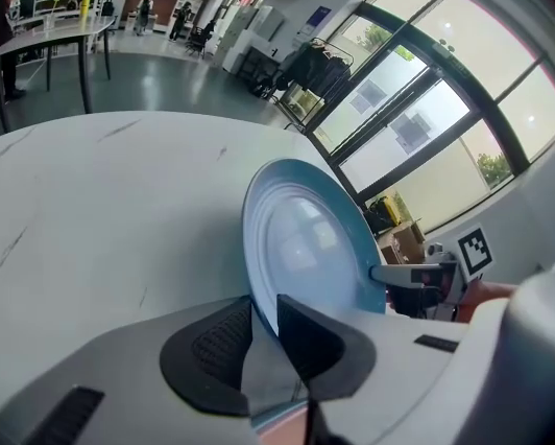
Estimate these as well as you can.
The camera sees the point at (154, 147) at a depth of 14.6 centimetres.
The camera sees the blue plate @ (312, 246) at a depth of 18.8 centimetres.
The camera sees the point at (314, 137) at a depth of 268.7 centimetres.
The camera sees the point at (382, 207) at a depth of 199.7 centimetres.
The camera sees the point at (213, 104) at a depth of 161.5 centimetres.
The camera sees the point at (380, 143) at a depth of 209.1 centimetres.
